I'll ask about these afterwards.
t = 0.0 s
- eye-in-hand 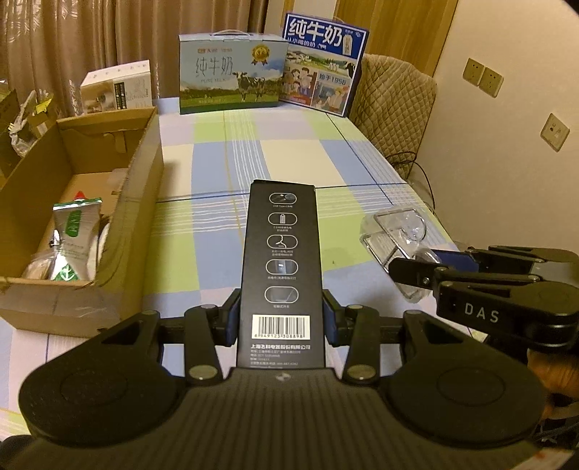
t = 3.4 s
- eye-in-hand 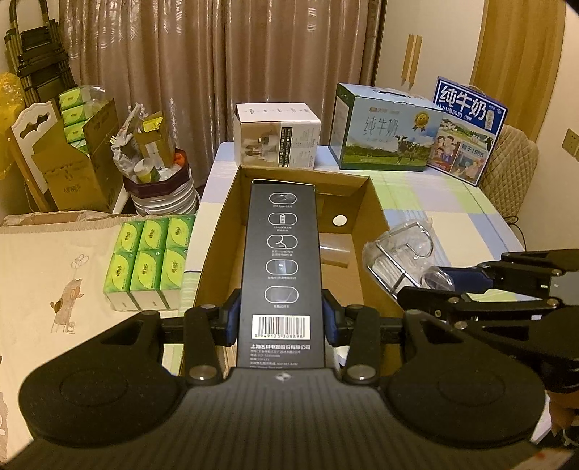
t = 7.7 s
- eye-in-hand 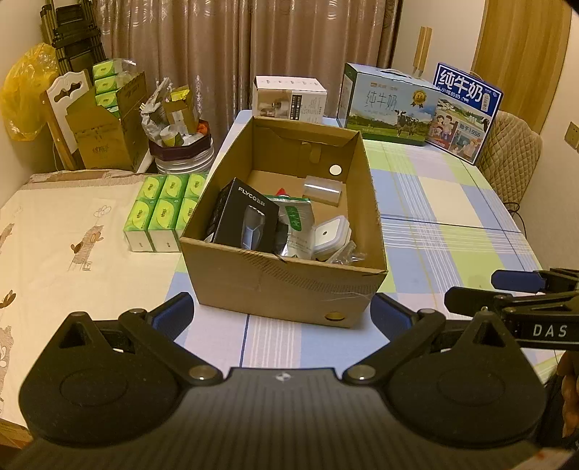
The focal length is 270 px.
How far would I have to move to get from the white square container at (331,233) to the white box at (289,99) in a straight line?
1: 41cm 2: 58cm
1
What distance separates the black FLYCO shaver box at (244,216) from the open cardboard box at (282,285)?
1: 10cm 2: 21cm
1
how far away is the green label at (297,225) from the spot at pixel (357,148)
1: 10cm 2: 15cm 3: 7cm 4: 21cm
4
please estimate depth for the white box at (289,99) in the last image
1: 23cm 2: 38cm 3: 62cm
3
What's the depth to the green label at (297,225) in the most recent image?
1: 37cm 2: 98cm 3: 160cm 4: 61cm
1
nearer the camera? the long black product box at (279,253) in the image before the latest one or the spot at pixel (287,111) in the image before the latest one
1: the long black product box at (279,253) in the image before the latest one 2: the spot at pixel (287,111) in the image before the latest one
1
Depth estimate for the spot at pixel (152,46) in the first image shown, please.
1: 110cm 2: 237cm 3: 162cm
1
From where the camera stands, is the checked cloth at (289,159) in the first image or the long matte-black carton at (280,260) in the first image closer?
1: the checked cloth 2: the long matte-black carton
2
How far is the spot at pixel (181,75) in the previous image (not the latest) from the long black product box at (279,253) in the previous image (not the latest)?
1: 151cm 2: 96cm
1
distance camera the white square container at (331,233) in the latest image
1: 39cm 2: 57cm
1
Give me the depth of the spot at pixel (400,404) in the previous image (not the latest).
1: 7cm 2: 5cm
2
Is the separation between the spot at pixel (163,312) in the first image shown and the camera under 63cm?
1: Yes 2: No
1
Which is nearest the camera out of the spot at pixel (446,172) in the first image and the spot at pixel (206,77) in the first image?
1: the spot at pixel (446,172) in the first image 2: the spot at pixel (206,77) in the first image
2
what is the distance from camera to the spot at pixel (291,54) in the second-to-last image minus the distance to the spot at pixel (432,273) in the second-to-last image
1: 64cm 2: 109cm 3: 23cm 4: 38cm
2
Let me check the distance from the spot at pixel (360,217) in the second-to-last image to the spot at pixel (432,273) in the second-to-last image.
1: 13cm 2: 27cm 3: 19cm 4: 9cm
2
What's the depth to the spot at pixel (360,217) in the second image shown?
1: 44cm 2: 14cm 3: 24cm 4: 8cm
1
